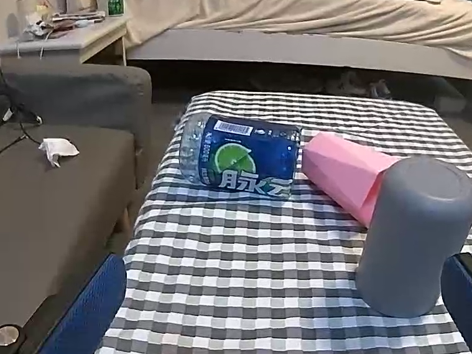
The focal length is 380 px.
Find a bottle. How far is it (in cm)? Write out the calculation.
Location: (226, 153)
Edge pixels: (180, 145), (296, 163)
Size in the image = sqrt((296 - 180)**2 + (163 - 145)**2) = 117 px
True size ~ 11.0 cm
Distance from the camera = focal length * true size / size in the image = 380 * 11.0 / 117 = 35.7 cm
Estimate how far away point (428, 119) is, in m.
0.58
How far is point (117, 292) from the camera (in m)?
0.10
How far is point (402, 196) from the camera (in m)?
0.22
